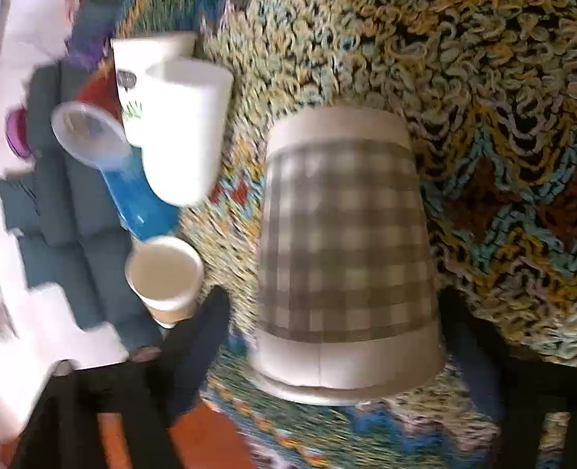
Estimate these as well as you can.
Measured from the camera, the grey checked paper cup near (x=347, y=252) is 3.1 inches away.
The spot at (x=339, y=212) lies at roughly 3.2 inches from the camera.
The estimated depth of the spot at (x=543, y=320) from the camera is 3.6 inches.
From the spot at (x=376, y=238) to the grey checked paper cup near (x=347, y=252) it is 0.3 inches.
